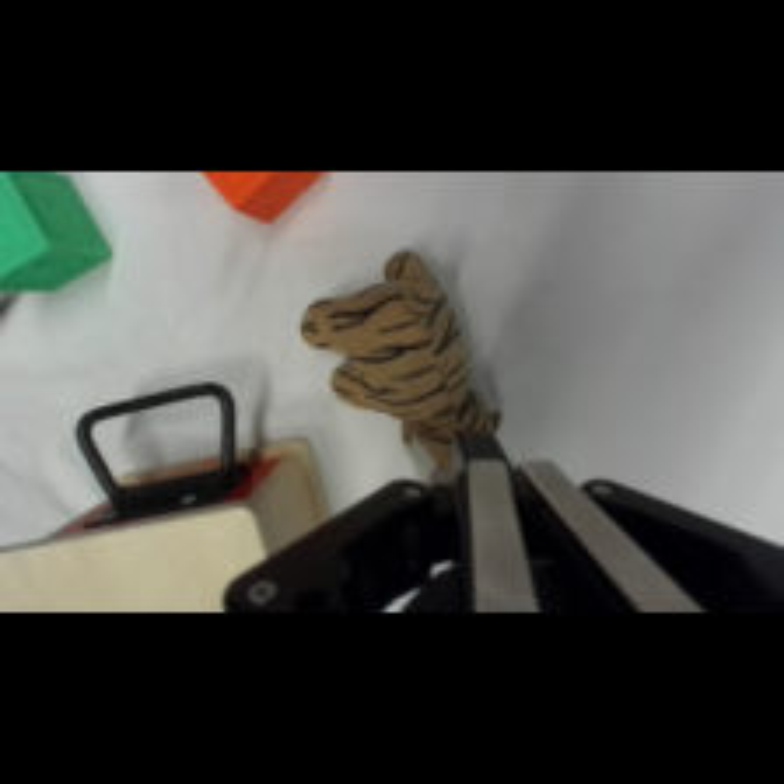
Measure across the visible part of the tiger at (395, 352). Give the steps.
Physical size ≈ 9.2 cm
Edges: (359, 292), (449, 442)
Size in pixels = sqrt((449 - 359)^2 + (442 - 292)^2) = 175 px
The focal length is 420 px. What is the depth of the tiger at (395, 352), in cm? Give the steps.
Depth = focal length * physical size / size in pixels = 420 * 9.2 / 175 = 22.1 cm
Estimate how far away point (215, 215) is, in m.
0.270
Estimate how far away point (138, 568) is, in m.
0.211
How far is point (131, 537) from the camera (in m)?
0.207
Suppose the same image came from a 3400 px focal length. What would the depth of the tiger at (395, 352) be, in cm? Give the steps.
Depth = focal length * physical size / size in pixels = 3400 * 9.2 / 175 = 178.7 cm
